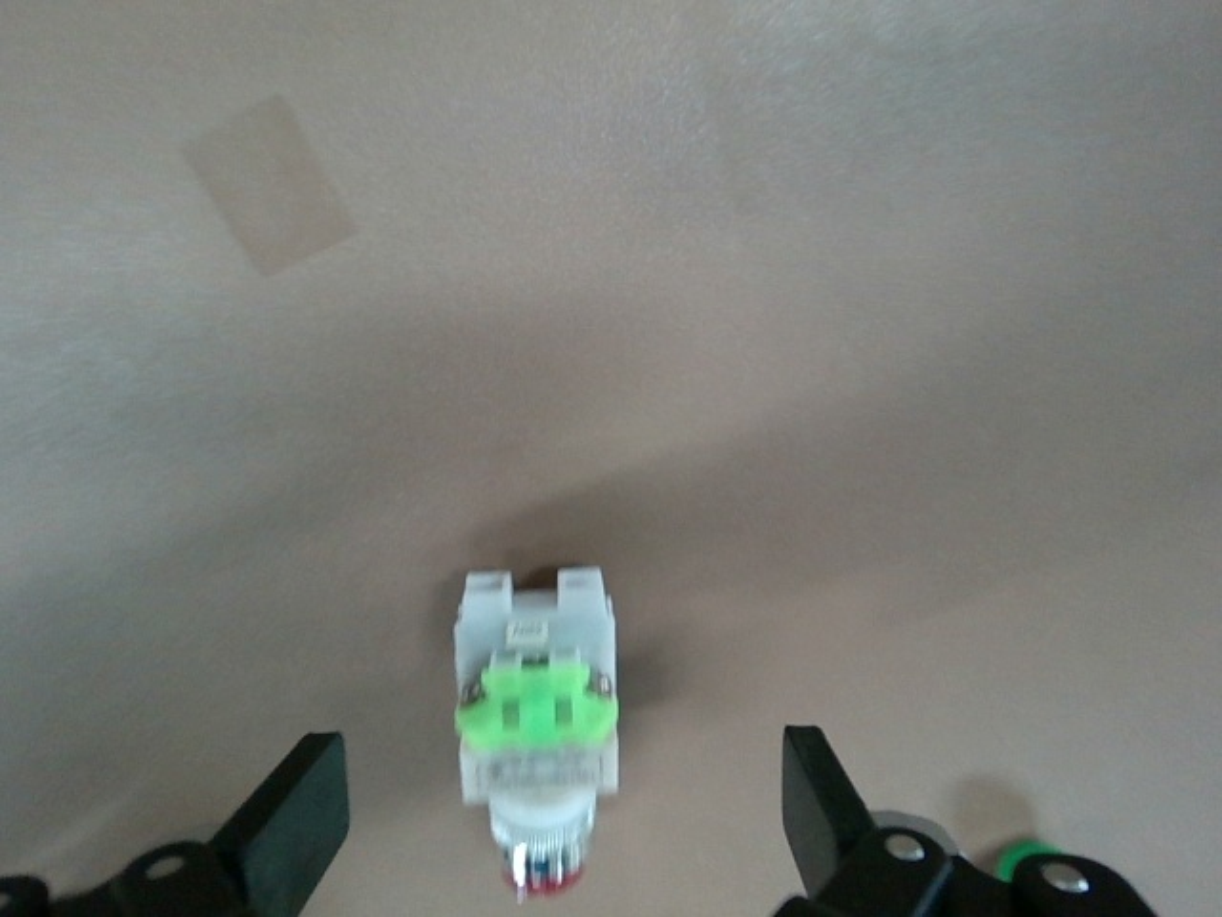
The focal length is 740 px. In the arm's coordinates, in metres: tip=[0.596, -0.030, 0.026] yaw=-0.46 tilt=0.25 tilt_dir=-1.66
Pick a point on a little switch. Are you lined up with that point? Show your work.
Little switch: pixel (535, 736)
Spot straight below the gripper: (569, 725)
Gap right in the picture ≈ -0.008 m
Gap up in the picture ≈ -0.002 m
Picture right, in the arm's axes = (cos(yaw), sin(yaw)) = (cos(-0.46), sin(-0.46)) = (0.896, -0.444)
Picture up, in the arm's axes = (-sin(yaw), cos(yaw)) = (0.444, 0.896)
Move = gap right · picture right + gap up · picture up = -0.008 · (0.896, -0.444) + (-0.002) · (0.444, 0.896) = (-0.008, 0.002) m
Target = tip + move = (0.596, -0.030) + (-0.008, 0.002) = (0.588, -0.028) m
Distance to move = √((-0.008)² + 0.002²) = 0.008 m
Lined up (within 0.02 m)? 0.008 < 0.02, so yes
